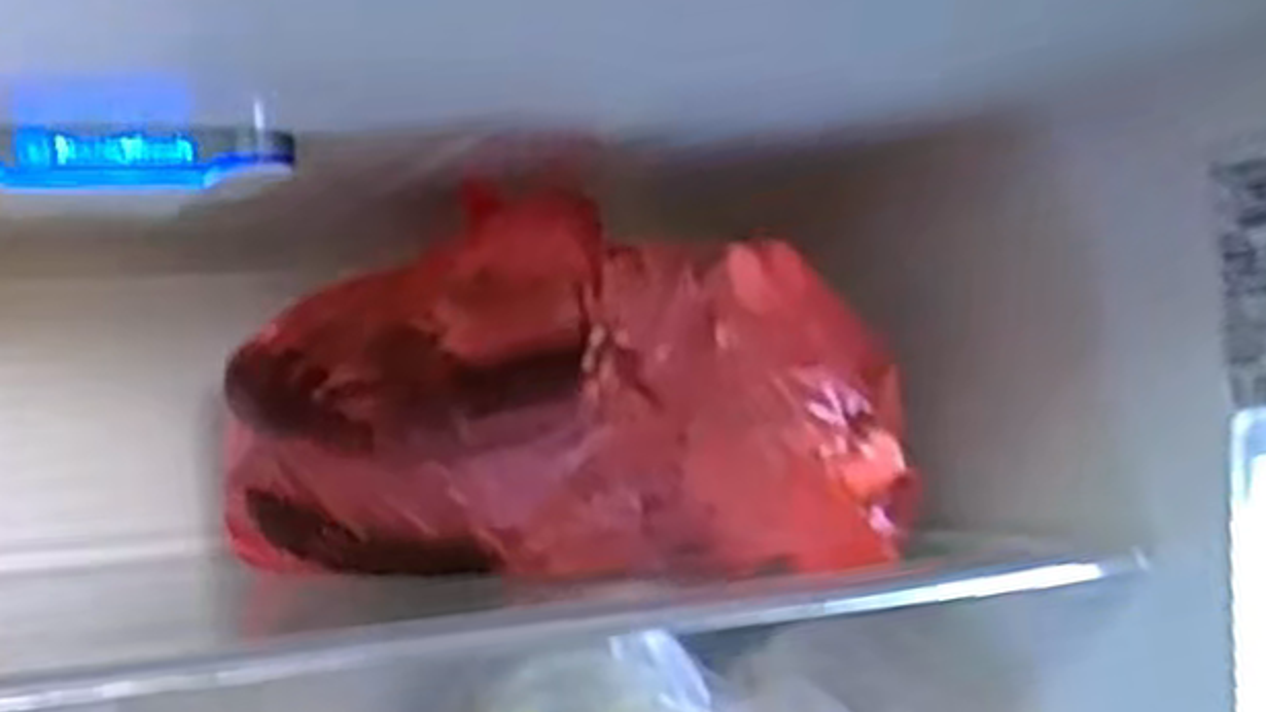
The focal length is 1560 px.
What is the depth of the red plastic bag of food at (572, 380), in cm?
61.8
